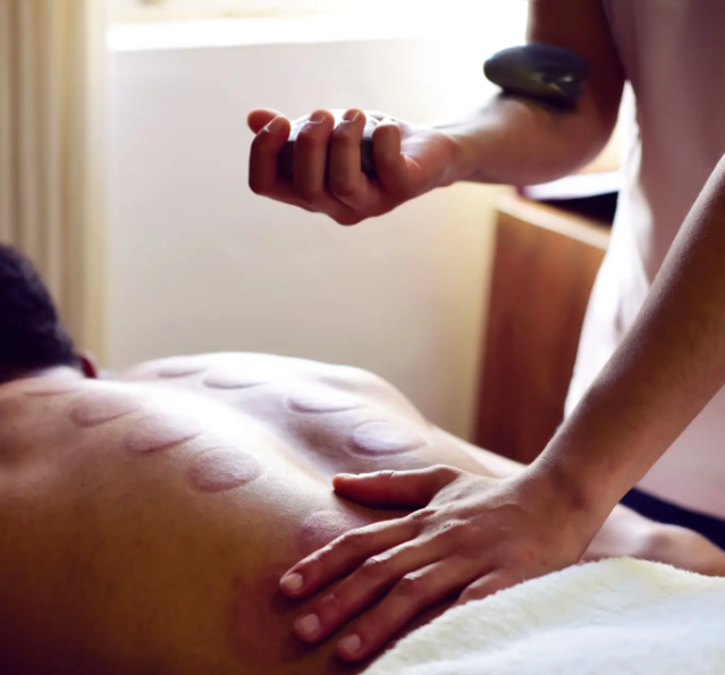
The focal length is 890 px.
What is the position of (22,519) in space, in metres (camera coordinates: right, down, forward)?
(-0.33, 0.18, 0.87)

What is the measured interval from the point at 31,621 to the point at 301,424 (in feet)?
1.15

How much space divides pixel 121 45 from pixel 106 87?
163mm

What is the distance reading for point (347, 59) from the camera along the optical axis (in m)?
1.95

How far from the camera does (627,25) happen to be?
1.11m

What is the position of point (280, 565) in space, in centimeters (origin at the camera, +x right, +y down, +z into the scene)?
(-7, 20, 79)

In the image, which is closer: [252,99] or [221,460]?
[221,460]

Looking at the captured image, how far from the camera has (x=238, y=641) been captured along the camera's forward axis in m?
0.75

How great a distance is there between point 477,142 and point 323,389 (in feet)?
1.17

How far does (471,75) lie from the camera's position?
2.14m

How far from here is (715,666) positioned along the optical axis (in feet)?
1.89

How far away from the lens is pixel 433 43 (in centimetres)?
207

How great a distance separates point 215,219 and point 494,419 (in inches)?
35.2

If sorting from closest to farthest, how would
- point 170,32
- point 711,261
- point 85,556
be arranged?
point 711,261 → point 85,556 → point 170,32

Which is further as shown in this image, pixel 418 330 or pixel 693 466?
pixel 418 330

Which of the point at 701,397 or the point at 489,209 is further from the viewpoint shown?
the point at 489,209

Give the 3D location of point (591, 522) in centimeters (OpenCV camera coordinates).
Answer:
(19, 15, 73)

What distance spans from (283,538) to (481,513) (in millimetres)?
195

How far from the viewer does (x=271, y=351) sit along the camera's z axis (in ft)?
6.93

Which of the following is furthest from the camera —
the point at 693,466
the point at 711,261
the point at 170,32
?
the point at 170,32

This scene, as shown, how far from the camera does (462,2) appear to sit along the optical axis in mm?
2188

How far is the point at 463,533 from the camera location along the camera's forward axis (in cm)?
71

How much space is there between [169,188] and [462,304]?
86 centimetres
